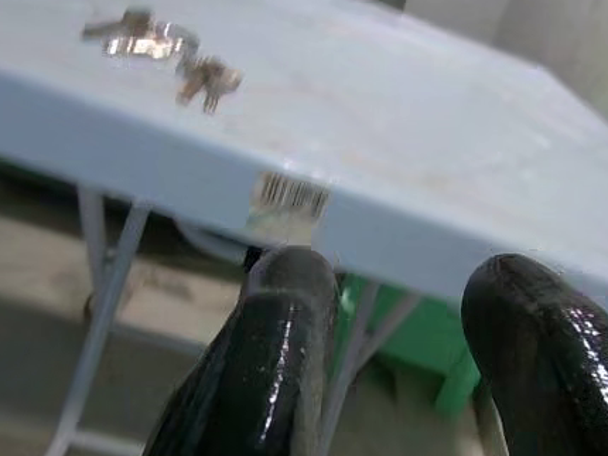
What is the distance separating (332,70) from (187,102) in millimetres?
184

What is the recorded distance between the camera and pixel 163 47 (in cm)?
33.2

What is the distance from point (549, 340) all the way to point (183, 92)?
0.25m

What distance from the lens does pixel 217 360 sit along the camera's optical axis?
0.07m

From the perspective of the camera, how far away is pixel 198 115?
0.872ft

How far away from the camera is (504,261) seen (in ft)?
0.30

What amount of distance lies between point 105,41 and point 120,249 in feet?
1.59

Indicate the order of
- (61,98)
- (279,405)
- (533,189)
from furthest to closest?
(533,189), (61,98), (279,405)

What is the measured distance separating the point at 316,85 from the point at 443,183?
12.3 centimetres

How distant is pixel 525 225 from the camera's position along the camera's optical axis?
28.1 cm

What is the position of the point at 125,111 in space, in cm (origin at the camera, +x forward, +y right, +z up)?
(24.6, -7.3, 4.8)

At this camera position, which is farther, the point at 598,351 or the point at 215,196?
the point at 215,196

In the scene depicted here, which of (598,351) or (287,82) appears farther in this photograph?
(287,82)

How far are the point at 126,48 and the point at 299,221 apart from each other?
0.470ft

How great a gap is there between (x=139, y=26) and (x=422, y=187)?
19.2 cm

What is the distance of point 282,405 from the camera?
0.06m

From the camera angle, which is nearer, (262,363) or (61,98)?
(262,363)

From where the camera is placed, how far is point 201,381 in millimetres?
66

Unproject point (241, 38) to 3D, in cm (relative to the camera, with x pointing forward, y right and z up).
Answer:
(41.1, -4.3, 13.4)

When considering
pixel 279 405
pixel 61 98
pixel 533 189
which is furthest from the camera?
pixel 533 189

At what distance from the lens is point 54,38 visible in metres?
0.29

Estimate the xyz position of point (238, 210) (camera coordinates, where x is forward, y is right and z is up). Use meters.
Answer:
(0.253, -0.028, 0.008)

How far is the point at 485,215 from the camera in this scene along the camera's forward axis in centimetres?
27.6
